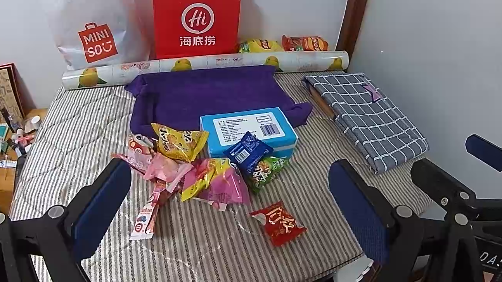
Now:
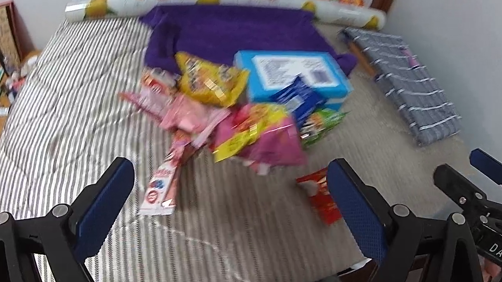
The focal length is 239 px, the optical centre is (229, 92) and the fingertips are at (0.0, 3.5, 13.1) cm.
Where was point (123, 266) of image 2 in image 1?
[120, 279]
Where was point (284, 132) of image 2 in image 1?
[227, 180]
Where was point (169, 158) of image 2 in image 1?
[150, 201]
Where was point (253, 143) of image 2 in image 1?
[207, 189]
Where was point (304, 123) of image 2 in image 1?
[255, 169]
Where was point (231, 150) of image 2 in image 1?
[191, 193]
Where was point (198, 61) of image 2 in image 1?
[167, 129]
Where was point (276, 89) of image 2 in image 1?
[229, 145]
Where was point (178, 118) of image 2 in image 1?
[156, 171]
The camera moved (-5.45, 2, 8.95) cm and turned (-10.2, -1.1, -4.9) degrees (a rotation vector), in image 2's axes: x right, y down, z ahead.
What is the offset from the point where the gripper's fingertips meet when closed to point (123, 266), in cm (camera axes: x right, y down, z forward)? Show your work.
Same point in image 1: (120, 279)
Lens distortion: too large to triangulate
Depth: about 17.0 cm
Right of the camera: about -10.4 cm
Down from the camera: about 17.0 cm
Offset = (right, down, depth) - fingertips = (-10.4, 17.0, 17.0) - (0.0, 3.5, 13.1) = (-10.4, 13.5, 3.9) cm
Is that point where the fingertips would close? no
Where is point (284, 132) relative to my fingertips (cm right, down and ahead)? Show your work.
Same point in image 1: (227, 180)
Lens distortion: small
Without the rotation = (227, 180) rotated by (10.2, 1.1, 4.9) degrees = (226, 134)
Parallax in x = 226 - 284 = -58 px
Pixels from centre = 226 - 229 = -3 px
Depth = (focal length * move right - pixels from centre * move ahead) / parallax = (239 * (-5.45) - (-3) * 8.95) / (-58) = (-1302.55 - (-26.85)) / (-58) = -1275.7 / (-58) = 22.0 cm
Right of the camera = (x - centre x) * depth / focal length = (284 - 229) * 22.0 / 239 = 5.1 cm
Down from the camera = (y - centre y) * depth / focal length = (132 - 92) * 22.0 / 239 = 3.7 cm
Offset = (right, down, depth) - fingertips = (5.1, 3.7, 22.0) - (0.0, 3.5, 13.1) = (5.1, 0.2, 8.9) cm
Is that point where the fingertips would close? no
